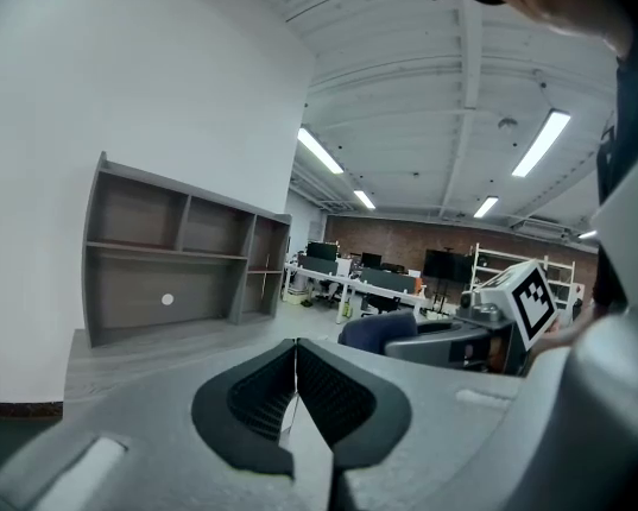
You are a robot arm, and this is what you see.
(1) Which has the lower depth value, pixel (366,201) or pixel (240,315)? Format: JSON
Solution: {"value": "pixel (240,315)"}
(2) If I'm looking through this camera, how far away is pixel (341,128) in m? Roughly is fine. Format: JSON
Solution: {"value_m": 2.3}
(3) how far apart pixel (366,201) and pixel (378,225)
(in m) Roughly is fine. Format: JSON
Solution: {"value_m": 1.5}
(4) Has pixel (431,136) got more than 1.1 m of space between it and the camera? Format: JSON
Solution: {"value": true}
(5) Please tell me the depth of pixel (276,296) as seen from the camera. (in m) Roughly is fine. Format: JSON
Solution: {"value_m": 1.0}
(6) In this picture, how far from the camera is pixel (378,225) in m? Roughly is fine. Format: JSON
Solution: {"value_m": 5.6}
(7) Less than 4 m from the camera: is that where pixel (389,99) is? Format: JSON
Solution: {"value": true}
